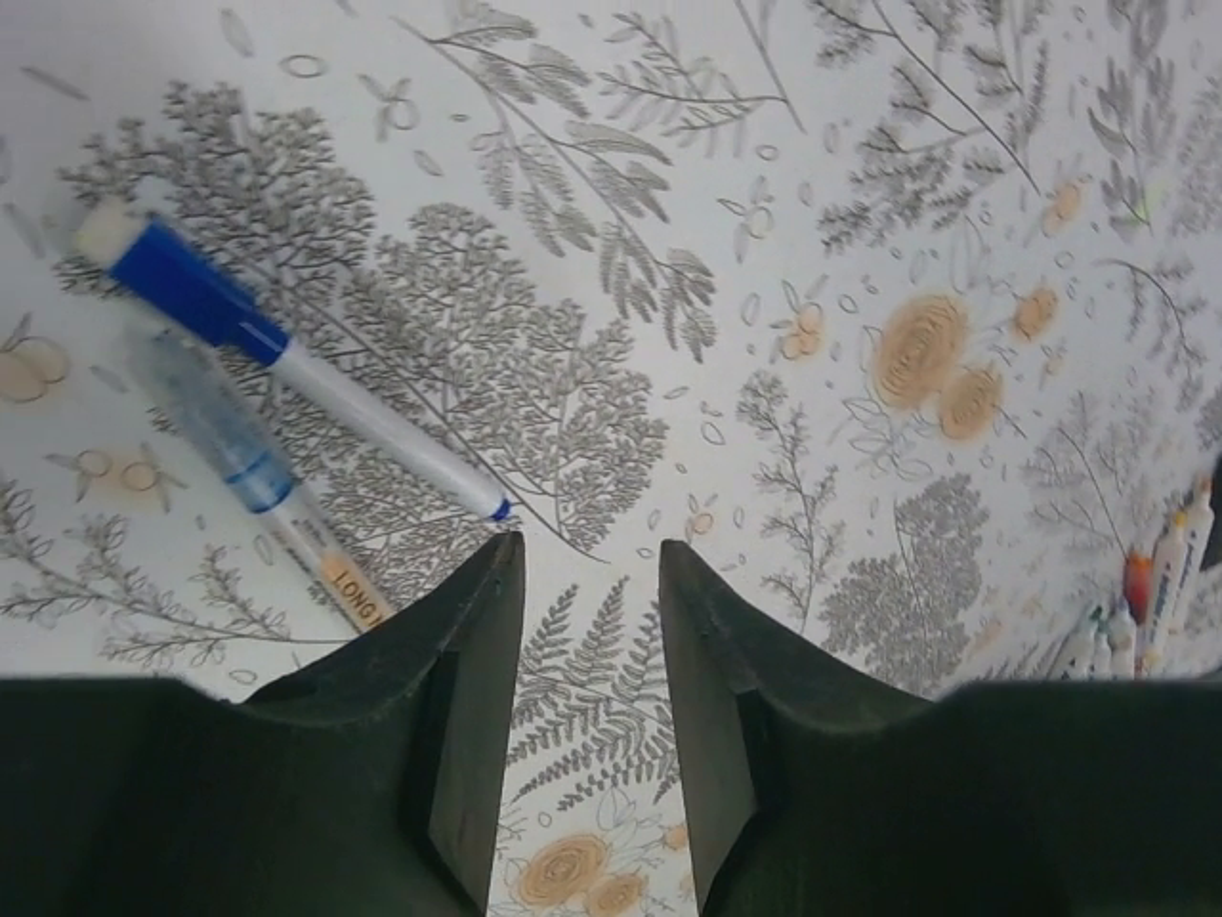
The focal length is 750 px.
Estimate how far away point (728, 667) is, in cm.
8.4
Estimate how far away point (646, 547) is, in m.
0.237
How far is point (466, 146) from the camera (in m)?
0.162
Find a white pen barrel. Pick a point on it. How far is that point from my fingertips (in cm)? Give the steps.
Where the fingertips would meet: at (589, 556), depth ≈ 14.9 cm
White pen barrel: at (302, 371), depth ≈ 16.1 cm
Ahead = object depth - fingertip depth = 16.1 - 14.9 = 1.2 cm
Right of the fingertips ≈ -6.2 cm
Down from the fingertips ≈ -3.8 cm
Total distance = √(ahead² + right² + down²) = √(1.2² + (-6.2)² + (-3.8)²) = 7.4 cm
